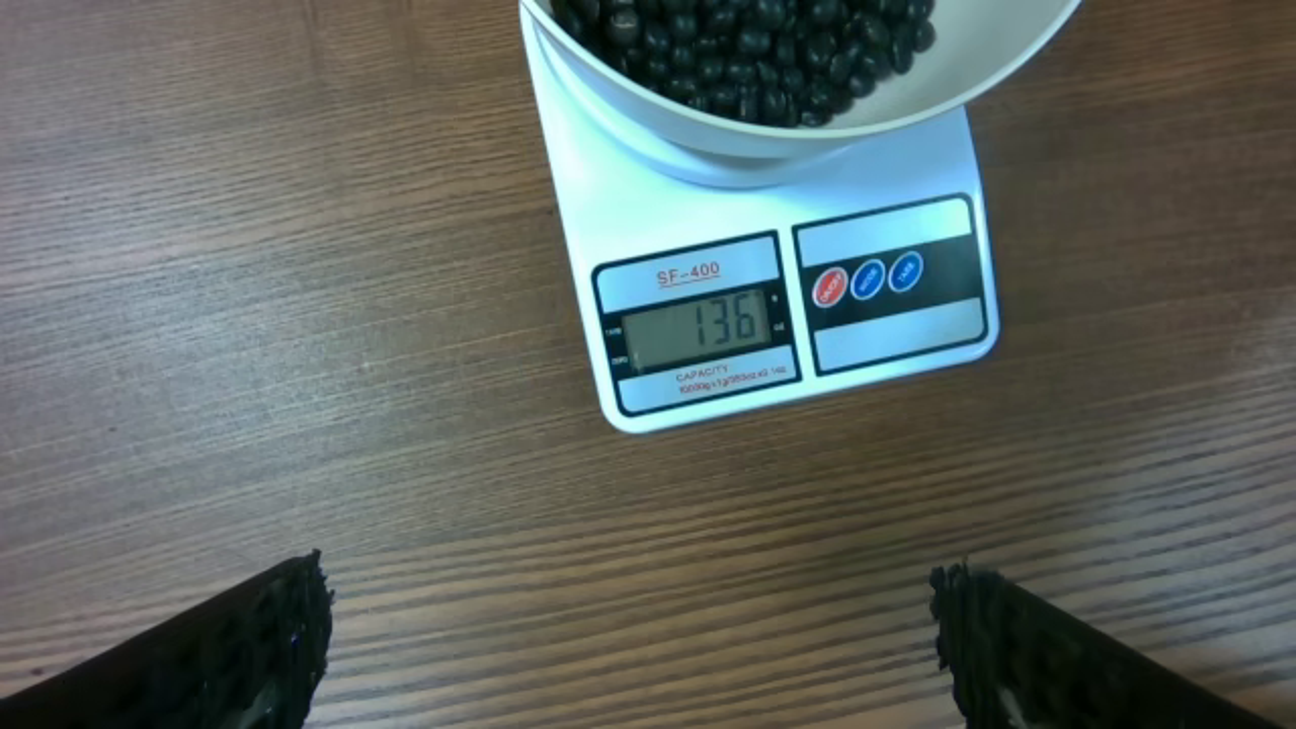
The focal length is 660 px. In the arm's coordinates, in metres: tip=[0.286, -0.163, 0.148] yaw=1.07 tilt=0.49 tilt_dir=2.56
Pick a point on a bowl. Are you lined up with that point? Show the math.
Bowl: pixel (993, 31)
Going straight down, the gripper lands at: (629, 465)
Offset right in the picture ≈ 0.098 m
Offset up in the picture ≈ 0.129 m
Picture right, in the arm's axes = (cos(yaw), sin(yaw)) = (cos(1.07), sin(1.07)) = (0.480, 0.877)
Picture up, in the arm's axes = (-sin(yaw), cos(yaw)) = (-0.877, 0.480)
Move = offset right × picture right + offset up × picture up = 0.098 × (0.480, 0.877) + 0.129 × (-0.877, 0.480) = (-0.066, 0.148) m
Goal = tip + move = (0.286, -0.163) + (-0.066, 0.148) = (0.220, -0.015) m
Length of the move = √((-0.066)² + 0.148²) = 0.162 m
Lined up (within 0.02 m)? 0.162 ≥ 0.02, so no
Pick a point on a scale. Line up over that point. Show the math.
Scale: pixel (784, 280)
Going straight down, the gripper lands at: (629, 465)
Offset right in the picture ≈ 0.055 m
Offset up in the picture ≈ 0.069 m
Picture right, in the arm's axes = (cos(yaw), sin(yaw)) = (cos(1.07), sin(1.07)) = (0.480, 0.877)
Picture up, in the arm's axes = (-sin(yaw), cos(yaw)) = (-0.877, 0.480)
Move = offset right × picture right + offset up × picture up = 0.055 × (0.480, 0.877) + 0.069 × (-0.877, 0.480) = (-0.034, 0.081) m
Goal = tip + move = (0.286, -0.163) + (-0.034, 0.081) = (0.252, -0.082) m
Length of the move = √((-0.034)² + 0.081²) = 0.088 m
Lined up to begin with (within 0.02 m)? 0.088 ≥ 0.02, so no
